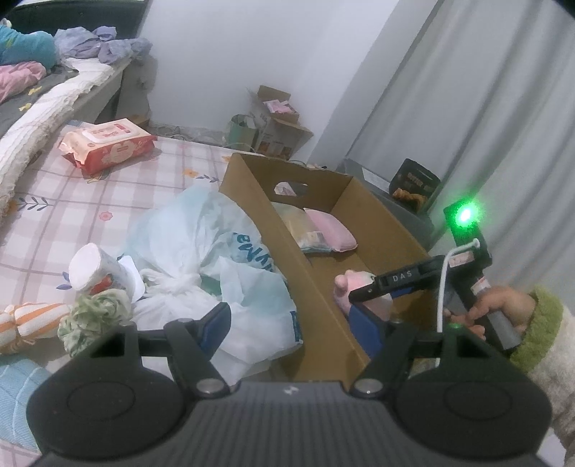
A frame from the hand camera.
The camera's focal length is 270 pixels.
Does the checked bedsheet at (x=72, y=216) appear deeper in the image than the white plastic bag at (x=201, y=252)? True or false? true
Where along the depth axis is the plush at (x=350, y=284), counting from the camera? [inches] Depth: 13.8 in.
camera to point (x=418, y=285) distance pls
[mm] It's 278 mm away.
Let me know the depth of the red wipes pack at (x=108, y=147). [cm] 37.4 cm, roughly.
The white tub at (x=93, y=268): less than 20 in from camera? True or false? true
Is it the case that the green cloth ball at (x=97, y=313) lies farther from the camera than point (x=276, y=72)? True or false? false
